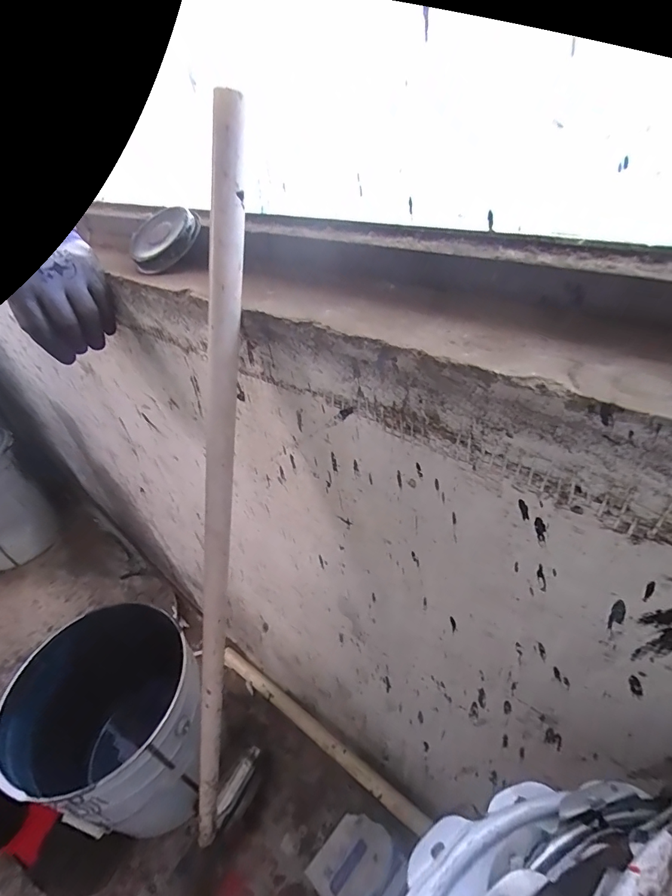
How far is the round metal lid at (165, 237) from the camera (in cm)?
44.5
